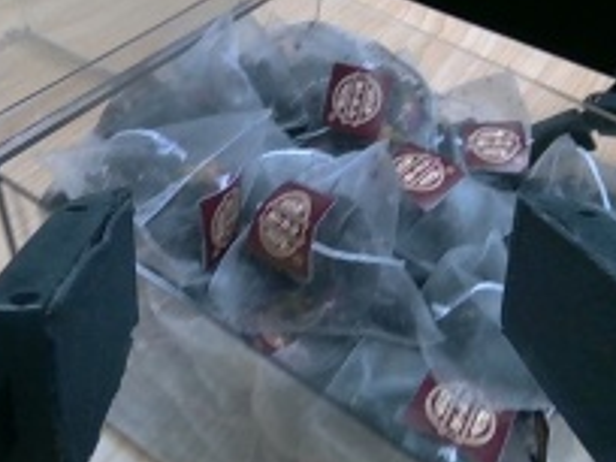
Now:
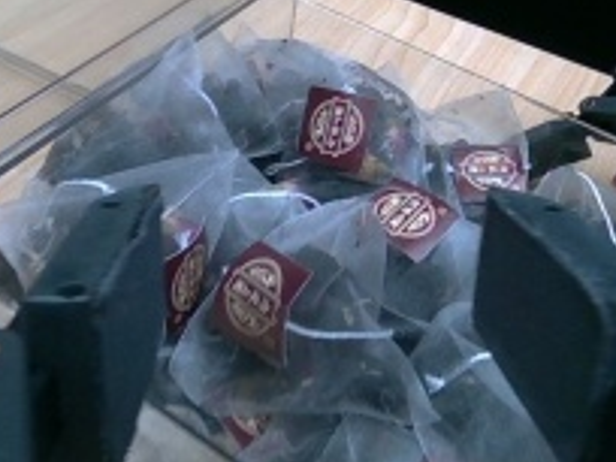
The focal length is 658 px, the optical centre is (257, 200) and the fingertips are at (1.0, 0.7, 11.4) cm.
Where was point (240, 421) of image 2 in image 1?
[269, 338]
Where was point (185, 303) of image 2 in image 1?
[222, 240]
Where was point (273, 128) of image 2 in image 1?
[299, 104]
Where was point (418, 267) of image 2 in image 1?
[427, 216]
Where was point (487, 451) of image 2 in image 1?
[485, 367]
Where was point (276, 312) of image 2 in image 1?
[304, 233]
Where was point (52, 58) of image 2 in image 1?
[91, 50]
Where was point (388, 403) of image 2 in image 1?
[398, 327]
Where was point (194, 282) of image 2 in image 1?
[230, 222]
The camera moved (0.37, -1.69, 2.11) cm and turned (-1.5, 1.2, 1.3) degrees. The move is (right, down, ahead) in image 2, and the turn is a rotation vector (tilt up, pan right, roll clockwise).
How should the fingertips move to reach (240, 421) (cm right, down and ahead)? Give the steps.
Same point in image 1: (269, 338)
Lens distortion: small
Corrected for the turn = (269, 338) rotated by (1.5, -1.2, -1.3) degrees = (258, 320)
Disparity in y = 320 - 421 = -101 px
Pixels from centre = 320 - 200 = 120 px
Depth = (focal length * move down - pixels from centre * move ahead) / disparity = (658 * (-1.69) - 120 * 2.11) / (-101) = (-1112.02 - 253.2) / (-101) = -1365.22 / (-101) = 13.5 cm
Right of the camera = (x - centre x) * depth / focal length = (240 - 257) * 13.5 / 658 = -0.3 cm
Down from the camera = (y - centre y) * depth / focal length = (421 - 200) * 13.5 / 658 = 4.5 cm
From the fingertips = (right, down, depth) - fingertips = (-0.3, 4.5, 13.5) - (1.0, 0.7, 11.4) = (-1.3, 3.8, 2.1) cm
Would the fingertips close on that exact spot? no
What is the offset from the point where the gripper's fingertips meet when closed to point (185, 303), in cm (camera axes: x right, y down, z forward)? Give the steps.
Same point in image 1: (222, 240)
Lens distortion: small
Corrected for the turn = (222, 240) rotated by (1.5, -1.2, -1.3) degrees = (209, 224)
Disparity in y = 224 - 303 = -79 px
Pixels from centre = 224 - 200 = 24 px
Depth = (focal length * move down - pixels from centre * move ahead) / disparity = (658 * (-1.69) - 24 * 2.11) / (-79) = (-1112.02 - 50.64) / (-79) = -1162.66 / (-79) = 14.7 cm
Right of the camera = (x - centre x) * depth / focal length = (185 - 257) * 14.7 / 658 = -1.6 cm
Down from the camera = (y - centre y) * depth / focal length = (303 - 200) * 14.7 / 658 = 2.3 cm
From the fingertips = (right, down, depth) - fingertips = (-1.6, 2.3, 14.7) - (1.0, 0.7, 11.4) = (-2.6, 1.6, 3.3) cm
Would the fingertips close on that exact spot? no
